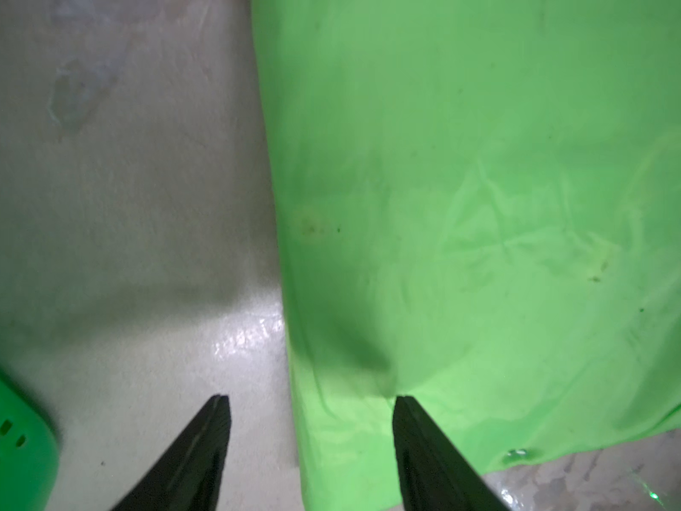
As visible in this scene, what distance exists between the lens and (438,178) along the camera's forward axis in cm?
9.0

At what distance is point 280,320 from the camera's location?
12.1 cm

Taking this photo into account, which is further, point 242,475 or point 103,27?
point 242,475

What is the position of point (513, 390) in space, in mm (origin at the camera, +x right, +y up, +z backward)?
(74, -54, -130)

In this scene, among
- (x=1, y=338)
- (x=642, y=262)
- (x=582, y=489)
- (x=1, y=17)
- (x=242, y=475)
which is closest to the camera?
(x=1, y=17)

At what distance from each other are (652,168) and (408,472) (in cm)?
12.3

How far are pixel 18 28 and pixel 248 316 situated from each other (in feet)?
0.362

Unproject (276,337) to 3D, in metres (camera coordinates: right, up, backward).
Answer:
(-0.028, -0.033, -0.123)

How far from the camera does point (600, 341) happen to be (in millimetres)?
130

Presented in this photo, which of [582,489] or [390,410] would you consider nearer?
[390,410]

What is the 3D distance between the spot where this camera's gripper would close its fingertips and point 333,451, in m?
0.048

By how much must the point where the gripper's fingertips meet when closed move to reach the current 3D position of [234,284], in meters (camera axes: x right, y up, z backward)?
(-0.036, 0.038, -0.015)

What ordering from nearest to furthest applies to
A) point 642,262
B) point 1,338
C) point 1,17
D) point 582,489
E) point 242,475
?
point 1,17, point 1,338, point 642,262, point 242,475, point 582,489

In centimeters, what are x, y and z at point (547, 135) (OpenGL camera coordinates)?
(6.3, 3.5, -9.2)

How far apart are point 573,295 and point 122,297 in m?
0.173

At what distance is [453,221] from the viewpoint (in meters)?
0.095

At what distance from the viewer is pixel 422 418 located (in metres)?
0.082

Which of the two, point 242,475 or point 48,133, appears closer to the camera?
point 48,133

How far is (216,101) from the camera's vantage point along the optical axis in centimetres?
9.1

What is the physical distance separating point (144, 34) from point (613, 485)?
0.352 m

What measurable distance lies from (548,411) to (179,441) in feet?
0.505

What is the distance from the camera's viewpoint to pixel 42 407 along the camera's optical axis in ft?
0.356

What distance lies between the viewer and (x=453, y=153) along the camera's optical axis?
89mm

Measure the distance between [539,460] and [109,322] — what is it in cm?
20.7

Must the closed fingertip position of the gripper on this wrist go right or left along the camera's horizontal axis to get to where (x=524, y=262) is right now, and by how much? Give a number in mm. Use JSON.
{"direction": "right", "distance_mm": 71}

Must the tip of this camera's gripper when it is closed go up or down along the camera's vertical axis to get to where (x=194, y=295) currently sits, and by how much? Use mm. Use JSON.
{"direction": "up", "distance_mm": 34}

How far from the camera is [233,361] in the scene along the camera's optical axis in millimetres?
122
